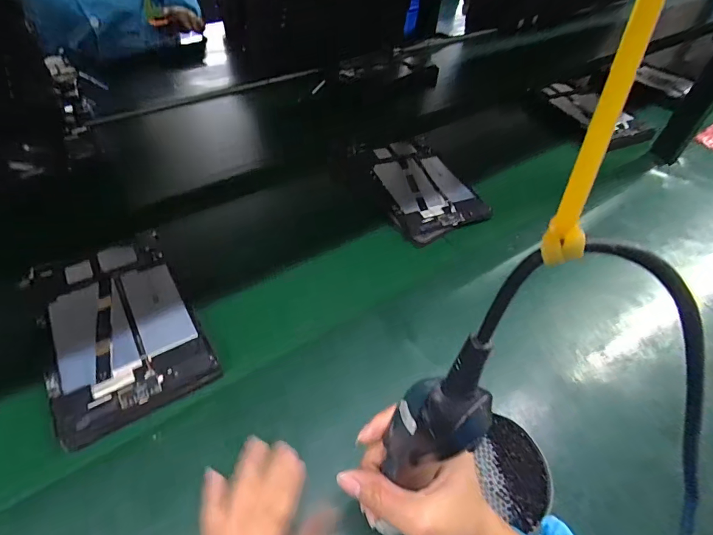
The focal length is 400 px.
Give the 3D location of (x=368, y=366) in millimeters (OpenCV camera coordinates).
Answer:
(13, 110, 447)

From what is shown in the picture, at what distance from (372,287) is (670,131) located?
613 millimetres

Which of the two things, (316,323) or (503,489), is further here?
(316,323)

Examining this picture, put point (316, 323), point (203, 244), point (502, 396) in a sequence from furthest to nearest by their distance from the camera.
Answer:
point (203, 244) > point (316, 323) > point (502, 396)

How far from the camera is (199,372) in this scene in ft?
1.39

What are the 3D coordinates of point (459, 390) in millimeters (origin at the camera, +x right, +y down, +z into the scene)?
(48, 57, 188)

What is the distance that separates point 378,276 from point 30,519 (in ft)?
1.32

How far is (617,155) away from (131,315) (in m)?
0.86

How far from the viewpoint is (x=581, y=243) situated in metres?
0.13

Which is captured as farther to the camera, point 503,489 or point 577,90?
point 577,90

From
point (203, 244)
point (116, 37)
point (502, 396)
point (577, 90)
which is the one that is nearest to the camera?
point (502, 396)

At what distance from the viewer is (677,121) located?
679mm

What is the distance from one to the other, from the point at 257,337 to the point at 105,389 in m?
0.15

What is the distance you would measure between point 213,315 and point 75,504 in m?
0.21

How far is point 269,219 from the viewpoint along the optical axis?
2.131ft

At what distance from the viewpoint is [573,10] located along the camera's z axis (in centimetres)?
124.7

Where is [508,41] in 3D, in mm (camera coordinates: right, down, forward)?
(456, -678, 1207)

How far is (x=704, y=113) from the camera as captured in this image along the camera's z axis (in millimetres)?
641

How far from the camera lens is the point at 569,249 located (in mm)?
131

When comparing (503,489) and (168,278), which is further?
(168,278)

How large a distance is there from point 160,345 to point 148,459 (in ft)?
0.37

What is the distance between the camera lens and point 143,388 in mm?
400

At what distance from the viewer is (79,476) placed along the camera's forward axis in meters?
0.36
